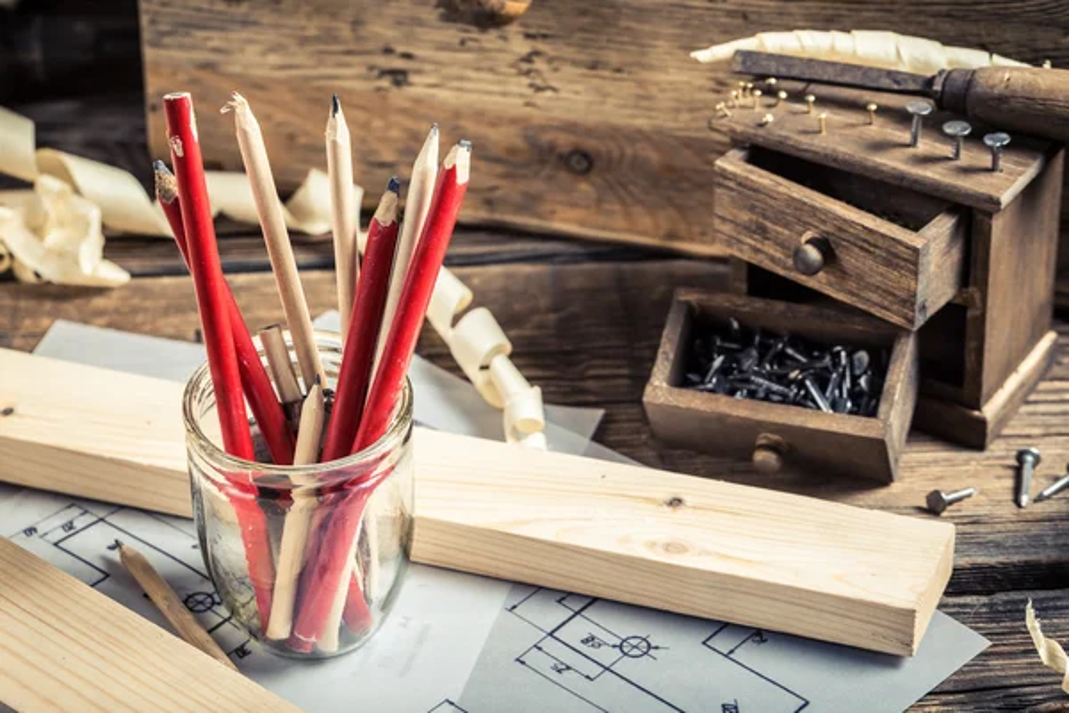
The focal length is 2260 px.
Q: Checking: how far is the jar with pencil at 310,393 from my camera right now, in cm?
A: about 74.2 cm
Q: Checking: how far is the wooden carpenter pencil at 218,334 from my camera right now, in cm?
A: about 73.7 cm
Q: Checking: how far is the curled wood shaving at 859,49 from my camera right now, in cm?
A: about 91.5 cm
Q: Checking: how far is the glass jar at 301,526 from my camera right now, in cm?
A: about 75.1 cm
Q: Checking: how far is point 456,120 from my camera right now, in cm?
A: about 102.7 cm
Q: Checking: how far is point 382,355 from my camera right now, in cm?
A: about 74.0 cm
